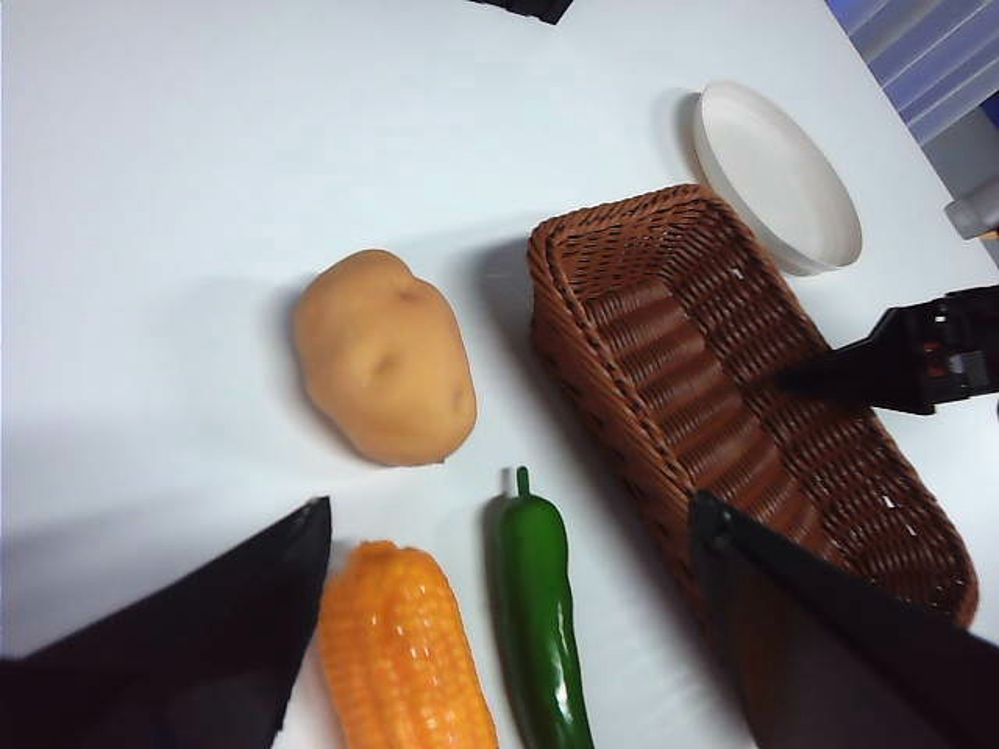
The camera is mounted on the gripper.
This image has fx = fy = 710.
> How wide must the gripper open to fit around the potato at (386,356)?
2.6 inches
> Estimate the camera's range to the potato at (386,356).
10.6 inches
